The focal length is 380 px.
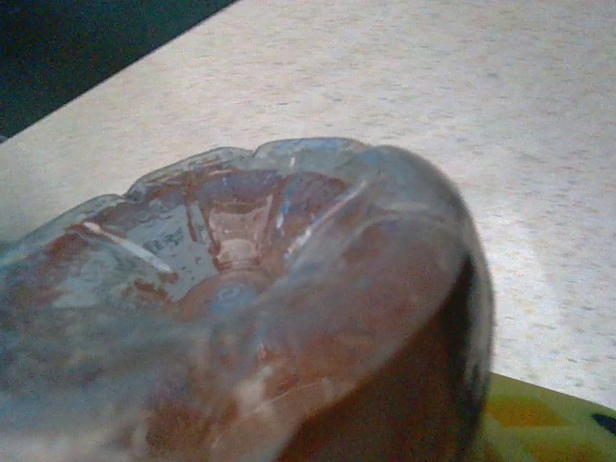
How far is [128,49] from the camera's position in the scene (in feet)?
1.531

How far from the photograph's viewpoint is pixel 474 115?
31.1 cm

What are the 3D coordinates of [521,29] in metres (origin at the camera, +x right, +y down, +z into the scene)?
(0.177, -0.172, 0.311)

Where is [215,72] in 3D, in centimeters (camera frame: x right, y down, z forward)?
(-10.8, -18.6, 43.0)

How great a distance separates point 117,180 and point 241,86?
7.44 inches

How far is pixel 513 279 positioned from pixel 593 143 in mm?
116

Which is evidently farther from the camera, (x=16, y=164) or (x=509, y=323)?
(x=16, y=164)

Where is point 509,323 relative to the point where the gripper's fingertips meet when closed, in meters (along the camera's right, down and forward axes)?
(0.144, 0.030, 0.178)

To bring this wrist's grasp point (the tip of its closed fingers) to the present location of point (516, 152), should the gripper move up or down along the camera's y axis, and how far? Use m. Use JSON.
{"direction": "up", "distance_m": 0.099}

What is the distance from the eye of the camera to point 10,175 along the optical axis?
0.538 metres

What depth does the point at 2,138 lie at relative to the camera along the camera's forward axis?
554mm

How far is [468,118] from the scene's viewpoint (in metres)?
0.312

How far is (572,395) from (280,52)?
39.6 cm

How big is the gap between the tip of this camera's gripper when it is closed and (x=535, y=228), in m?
0.252

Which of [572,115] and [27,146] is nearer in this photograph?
[572,115]

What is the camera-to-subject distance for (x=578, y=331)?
0.837 ft

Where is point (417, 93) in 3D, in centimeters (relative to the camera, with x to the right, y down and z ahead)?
(9.6, -12.5, 33.3)

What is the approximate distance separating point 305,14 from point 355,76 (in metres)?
0.103

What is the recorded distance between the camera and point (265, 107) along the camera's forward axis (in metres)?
0.393

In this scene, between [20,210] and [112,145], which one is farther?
[20,210]

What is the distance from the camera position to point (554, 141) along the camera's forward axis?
0.285 metres

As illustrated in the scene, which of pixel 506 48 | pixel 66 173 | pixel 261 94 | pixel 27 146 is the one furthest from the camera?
pixel 27 146

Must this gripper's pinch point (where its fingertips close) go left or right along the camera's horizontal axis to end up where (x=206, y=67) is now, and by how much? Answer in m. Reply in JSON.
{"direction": "left", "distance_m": 0.121}

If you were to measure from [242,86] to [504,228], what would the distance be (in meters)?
0.300

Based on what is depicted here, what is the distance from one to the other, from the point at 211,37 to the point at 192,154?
0.149 metres

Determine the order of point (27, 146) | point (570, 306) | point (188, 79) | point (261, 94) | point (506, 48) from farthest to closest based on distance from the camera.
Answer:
point (27, 146) > point (188, 79) > point (261, 94) > point (506, 48) > point (570, 306)

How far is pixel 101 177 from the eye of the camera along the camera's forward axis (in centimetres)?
46.4
